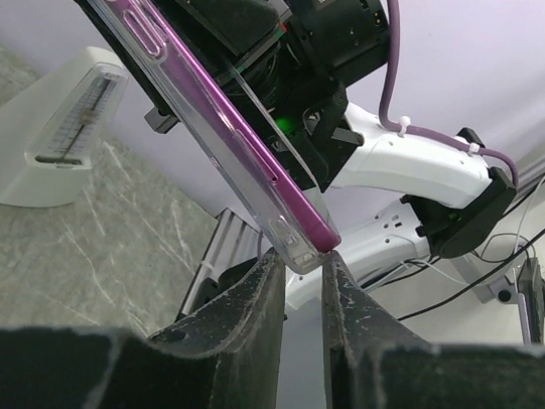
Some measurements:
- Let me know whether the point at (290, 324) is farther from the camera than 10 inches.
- yes
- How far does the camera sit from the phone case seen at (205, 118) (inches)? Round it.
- 5 inches
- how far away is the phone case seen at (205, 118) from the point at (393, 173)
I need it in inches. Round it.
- 11 inches
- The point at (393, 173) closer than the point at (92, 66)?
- yes
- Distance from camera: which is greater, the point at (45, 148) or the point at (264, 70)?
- the point at (45, 148)
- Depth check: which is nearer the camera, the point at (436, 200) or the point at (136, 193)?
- the point at (436, 200)
